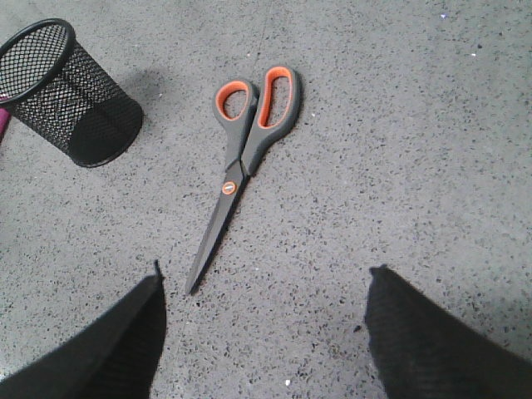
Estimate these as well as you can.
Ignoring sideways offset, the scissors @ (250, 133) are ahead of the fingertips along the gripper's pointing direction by 21.6 cm.
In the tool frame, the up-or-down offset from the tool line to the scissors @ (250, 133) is 0.1 cm up.
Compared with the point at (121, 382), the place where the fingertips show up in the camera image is higher.
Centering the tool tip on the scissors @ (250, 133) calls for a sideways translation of 1.2 cm to the left.
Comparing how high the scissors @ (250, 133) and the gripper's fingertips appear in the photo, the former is higher.
